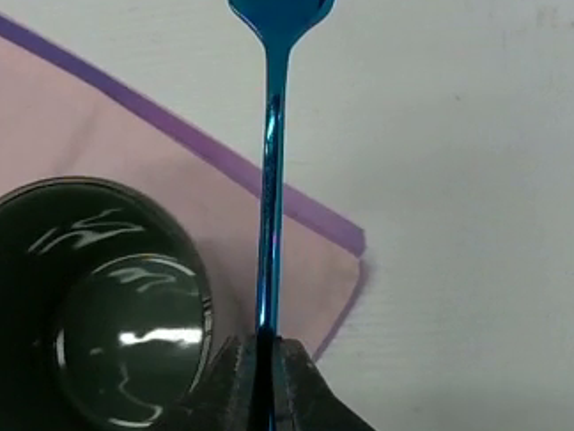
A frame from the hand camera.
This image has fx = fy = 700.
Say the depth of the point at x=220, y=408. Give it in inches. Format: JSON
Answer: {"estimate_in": 3.9}
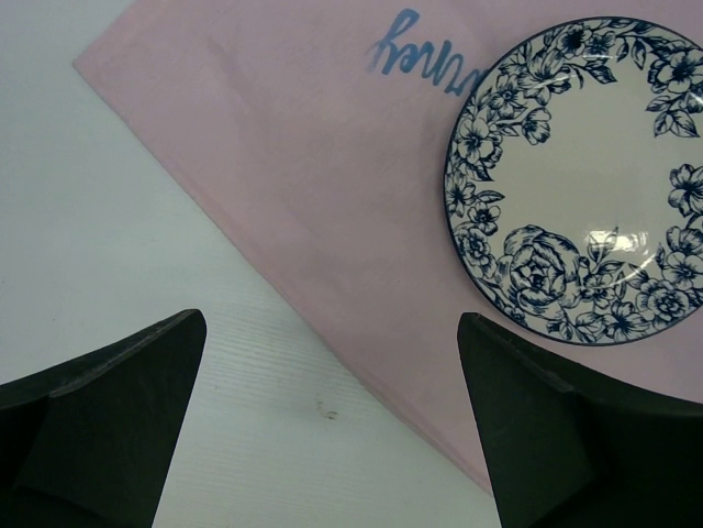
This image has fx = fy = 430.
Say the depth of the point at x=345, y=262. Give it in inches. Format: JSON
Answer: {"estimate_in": 11.8}
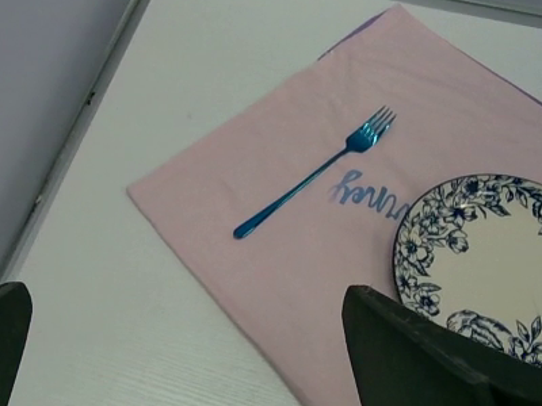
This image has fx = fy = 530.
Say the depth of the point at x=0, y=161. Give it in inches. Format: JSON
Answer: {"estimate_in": 18.2}
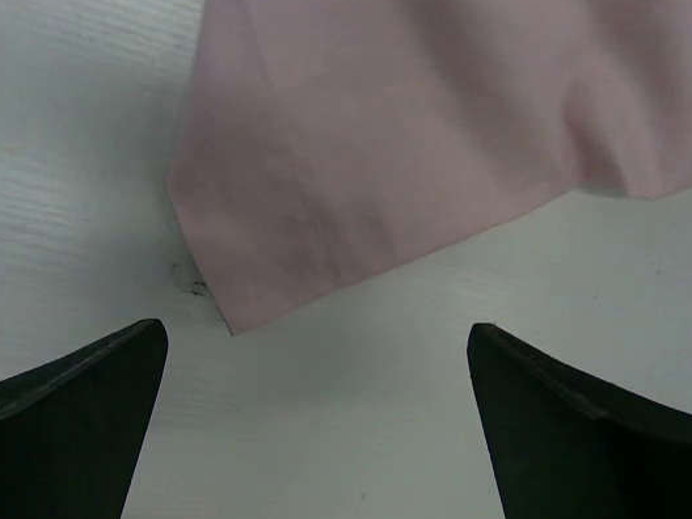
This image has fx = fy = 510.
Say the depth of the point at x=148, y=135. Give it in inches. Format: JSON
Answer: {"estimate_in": 6.9}
